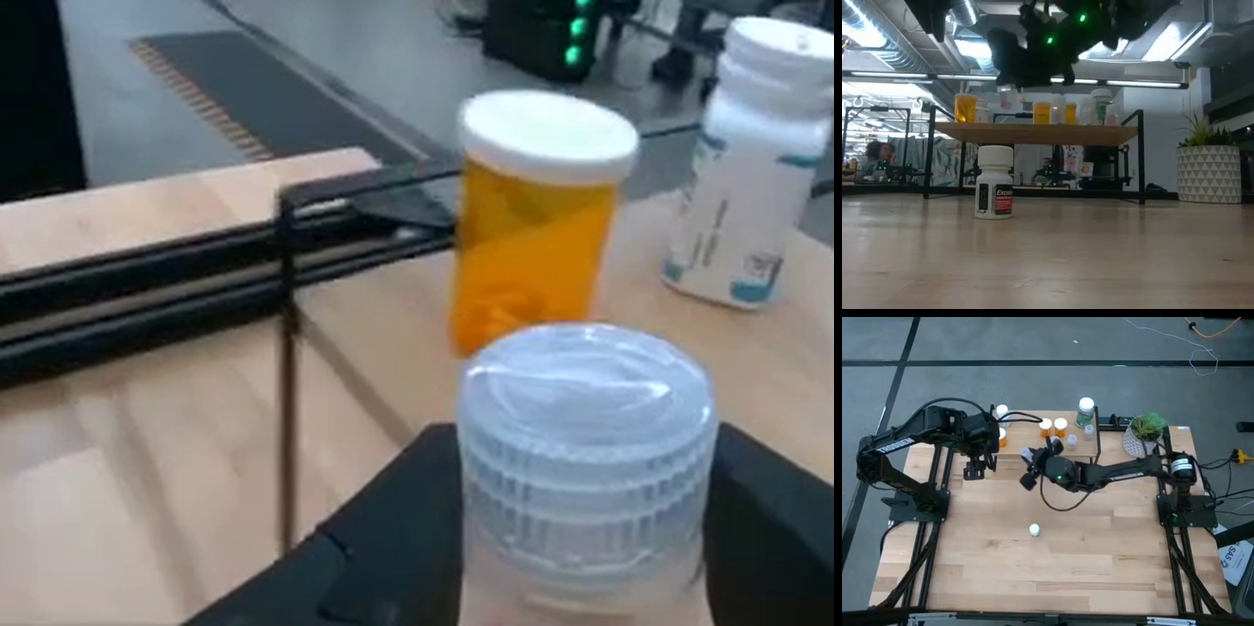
[request] depth check: pixel (739, 192) vs pixel (277, 113), which is farther
[reply] Pixel (277, 113).
[request] Quick sanity check: the pale label at pixel (752, 160) more than 46 cm out from the camera? Reply YES or NO.
[reply] NO.
[request] How much depth separates pixel (442, 529) from pixel (191, 584)? Roughly is fine.
[reply] 25 cm.
